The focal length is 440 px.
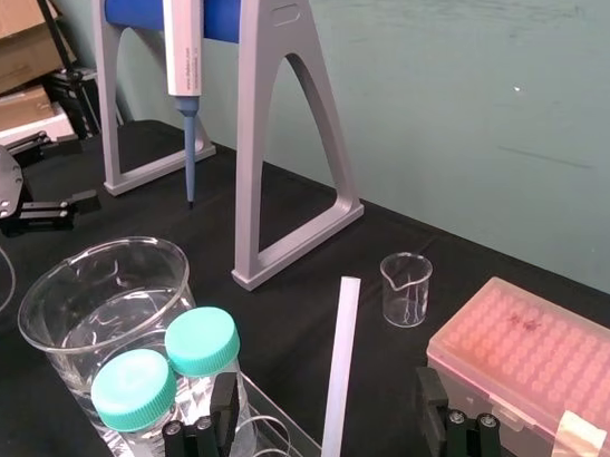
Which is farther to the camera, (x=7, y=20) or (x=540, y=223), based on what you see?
(x=7, y=20)

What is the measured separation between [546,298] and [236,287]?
267 millimetres

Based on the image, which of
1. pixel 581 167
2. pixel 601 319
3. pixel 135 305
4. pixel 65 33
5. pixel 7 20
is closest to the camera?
pixel 135 305

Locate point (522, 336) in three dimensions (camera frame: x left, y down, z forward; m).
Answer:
(-0.135, 0.067, 0.273)

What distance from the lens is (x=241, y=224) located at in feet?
1.23

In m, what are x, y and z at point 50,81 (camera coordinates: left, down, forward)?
(0.941, -0.543, 1.605)

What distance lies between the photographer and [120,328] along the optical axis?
0.855 feet

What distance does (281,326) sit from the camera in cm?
36.6

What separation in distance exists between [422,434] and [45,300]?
9.67 inches

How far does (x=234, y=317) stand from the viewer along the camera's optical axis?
0.38 metres

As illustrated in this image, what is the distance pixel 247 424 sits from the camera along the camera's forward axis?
24.7 centimetres

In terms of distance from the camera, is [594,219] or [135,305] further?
[594,219]

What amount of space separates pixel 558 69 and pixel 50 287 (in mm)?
585

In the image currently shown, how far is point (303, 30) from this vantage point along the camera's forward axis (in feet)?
1.11

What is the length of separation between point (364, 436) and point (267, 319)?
129 millimetres

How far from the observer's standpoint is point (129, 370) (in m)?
0.19

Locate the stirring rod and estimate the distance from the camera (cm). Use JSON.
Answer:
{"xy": [339, 371], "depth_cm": 15.9}

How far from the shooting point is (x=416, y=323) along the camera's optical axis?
35.1 cm
